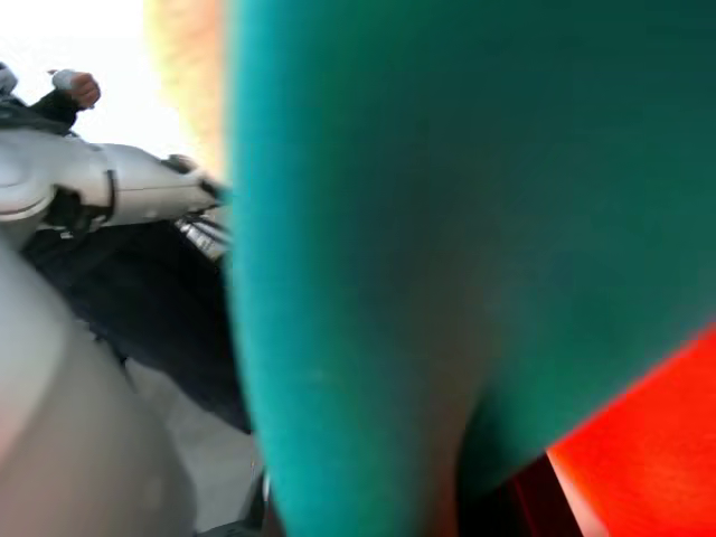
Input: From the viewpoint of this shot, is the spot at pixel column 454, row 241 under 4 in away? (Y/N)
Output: Y
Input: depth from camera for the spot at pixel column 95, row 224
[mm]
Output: 297
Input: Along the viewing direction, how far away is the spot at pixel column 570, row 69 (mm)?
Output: 51
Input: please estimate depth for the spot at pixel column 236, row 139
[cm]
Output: 4.7
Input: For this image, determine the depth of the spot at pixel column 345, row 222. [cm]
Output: 5.0
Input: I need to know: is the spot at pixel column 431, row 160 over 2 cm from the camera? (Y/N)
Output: Y
